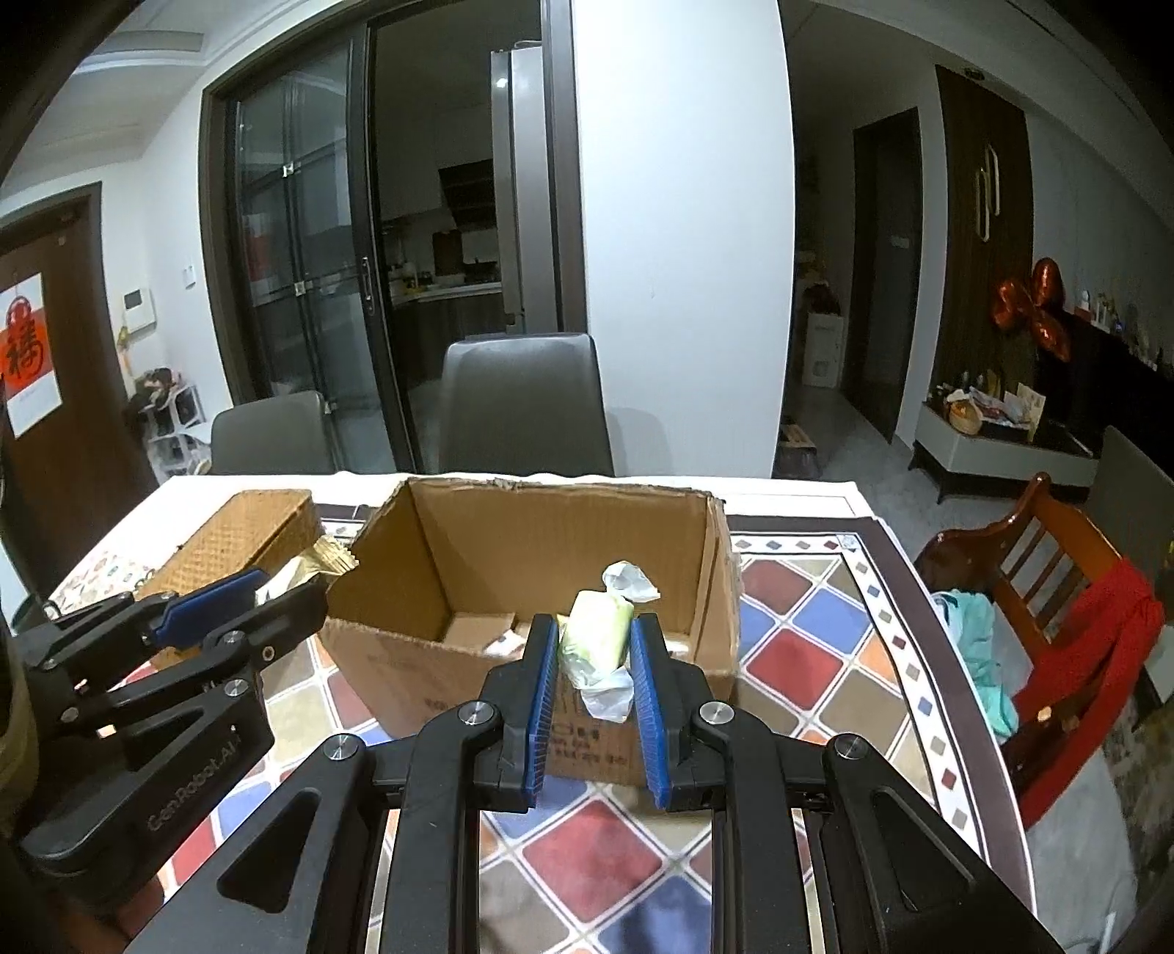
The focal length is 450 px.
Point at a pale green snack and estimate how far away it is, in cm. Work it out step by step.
Position in the image: (593, 647)
Edges: (586, 687), (603, 592)
Span in the image = sqrt((603 - 586)**2 + (687 - 592)**2) = 97 px
Actual span ~ 2.7 cm
Depth = focal length * actual span / span in the image = 450 * 2.7 / 97 = 12.5 cm
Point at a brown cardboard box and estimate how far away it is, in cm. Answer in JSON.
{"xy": [454, 558], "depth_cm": 36.4}
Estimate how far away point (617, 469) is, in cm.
149.5
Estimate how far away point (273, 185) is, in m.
1.068
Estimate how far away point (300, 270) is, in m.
1.280
